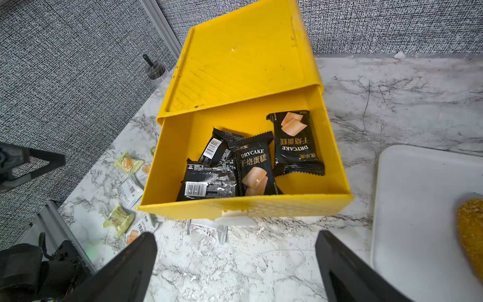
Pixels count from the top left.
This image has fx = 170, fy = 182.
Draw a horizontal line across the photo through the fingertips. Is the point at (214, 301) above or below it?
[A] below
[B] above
A

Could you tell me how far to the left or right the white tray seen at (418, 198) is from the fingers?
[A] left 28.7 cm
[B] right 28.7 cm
B

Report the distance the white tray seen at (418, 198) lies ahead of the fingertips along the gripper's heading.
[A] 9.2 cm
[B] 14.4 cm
B

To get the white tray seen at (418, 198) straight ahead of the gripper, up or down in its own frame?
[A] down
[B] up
A

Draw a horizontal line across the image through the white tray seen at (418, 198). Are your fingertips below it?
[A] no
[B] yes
B

